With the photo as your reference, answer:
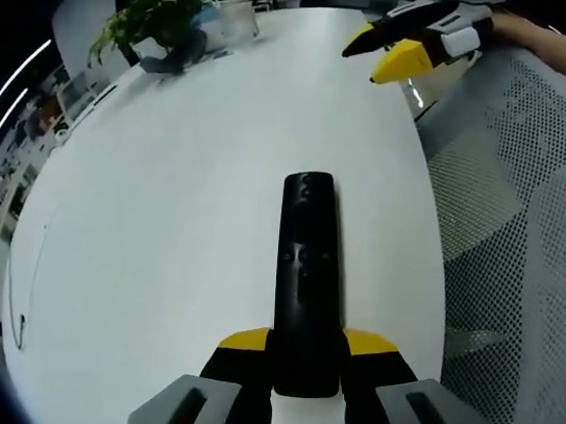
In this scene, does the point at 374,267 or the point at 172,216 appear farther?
the point at 172,216

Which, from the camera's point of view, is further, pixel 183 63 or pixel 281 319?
pixel 183 63

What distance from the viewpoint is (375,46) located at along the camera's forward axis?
16.5 cm

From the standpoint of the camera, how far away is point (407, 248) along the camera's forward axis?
0.139 metres

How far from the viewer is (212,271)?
0.153m

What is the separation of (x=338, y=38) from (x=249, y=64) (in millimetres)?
258

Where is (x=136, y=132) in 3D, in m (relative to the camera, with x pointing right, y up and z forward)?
(-0.246, 0.130, 0.288)

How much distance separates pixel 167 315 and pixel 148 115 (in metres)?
0.339

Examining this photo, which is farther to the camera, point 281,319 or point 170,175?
point 170,175

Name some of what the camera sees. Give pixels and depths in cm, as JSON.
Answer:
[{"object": "remote", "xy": [306, 264], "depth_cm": 12.0}, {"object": "white table", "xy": [173, 213], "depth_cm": 18.7}]

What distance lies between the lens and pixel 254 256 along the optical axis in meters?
0.154

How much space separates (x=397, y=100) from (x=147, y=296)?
349 mm

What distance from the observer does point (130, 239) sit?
180 millimetres

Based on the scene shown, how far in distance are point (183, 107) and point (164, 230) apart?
0.216 m

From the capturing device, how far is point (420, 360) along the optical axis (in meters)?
0.097

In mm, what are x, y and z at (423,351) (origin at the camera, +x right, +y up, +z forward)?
(88, -91, 100)

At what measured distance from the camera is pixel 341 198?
16.9cm

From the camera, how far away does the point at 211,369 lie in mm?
68
